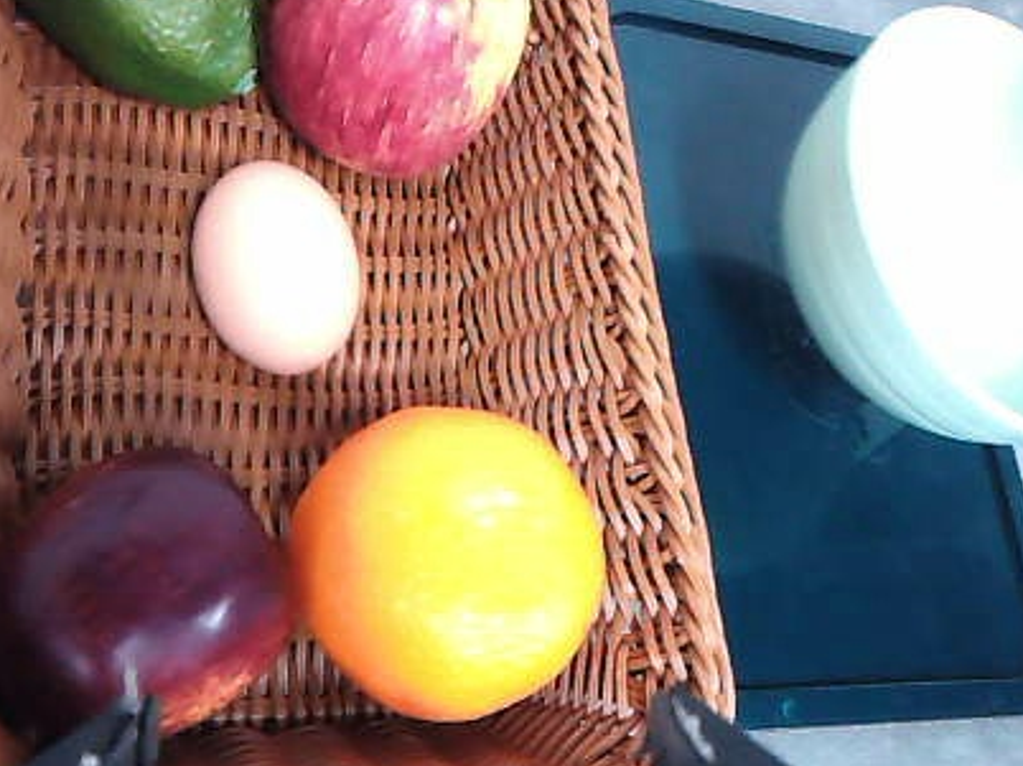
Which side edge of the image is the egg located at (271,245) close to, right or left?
Left

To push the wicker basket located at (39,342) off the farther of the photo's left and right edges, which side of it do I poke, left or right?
Left

